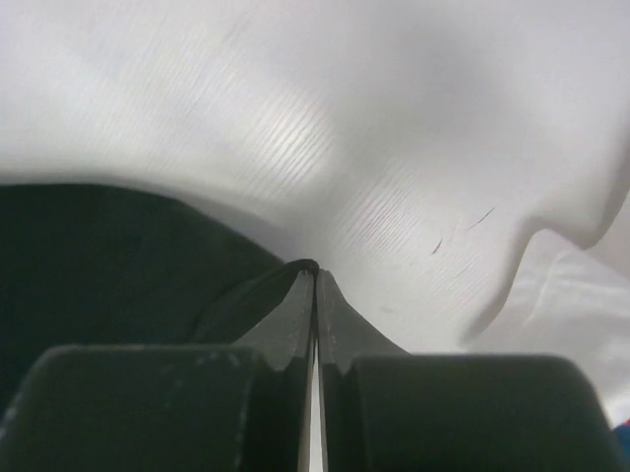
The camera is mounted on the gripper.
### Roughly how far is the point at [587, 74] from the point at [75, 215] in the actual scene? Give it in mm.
391

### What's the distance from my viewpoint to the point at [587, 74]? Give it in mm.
258

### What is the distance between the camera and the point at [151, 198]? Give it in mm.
303

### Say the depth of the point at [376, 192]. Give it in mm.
292

